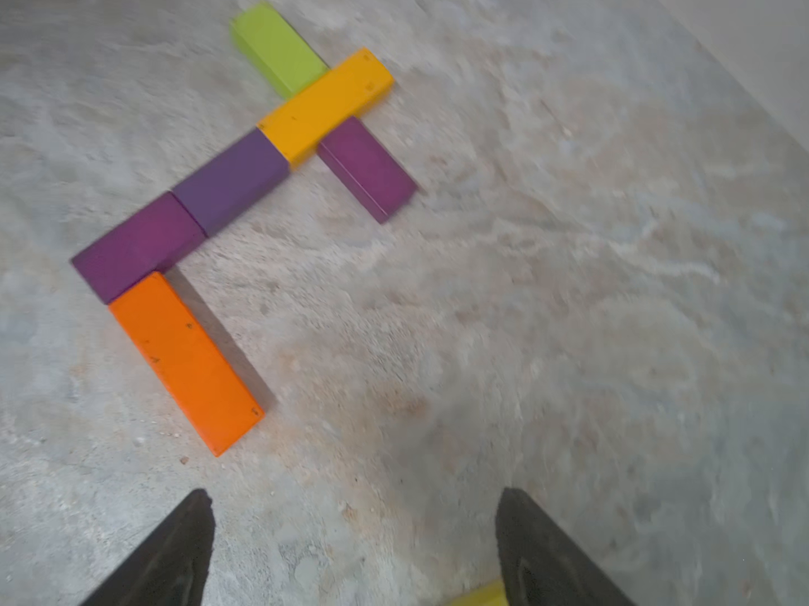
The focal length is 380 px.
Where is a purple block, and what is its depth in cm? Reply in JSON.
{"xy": [157, 235], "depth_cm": 20.5}
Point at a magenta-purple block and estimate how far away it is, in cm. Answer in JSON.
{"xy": [362, 163], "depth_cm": 23.6}
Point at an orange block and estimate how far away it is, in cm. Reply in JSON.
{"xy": [213, 398], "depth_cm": 18.9}
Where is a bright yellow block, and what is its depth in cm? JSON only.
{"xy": [343, 93], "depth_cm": 24.6}
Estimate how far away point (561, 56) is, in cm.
30.9
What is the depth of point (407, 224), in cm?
24.7
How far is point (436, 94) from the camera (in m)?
0.278
